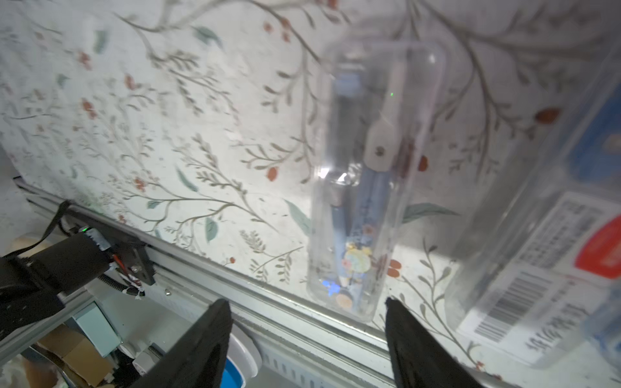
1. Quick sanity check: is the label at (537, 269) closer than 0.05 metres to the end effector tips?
No.
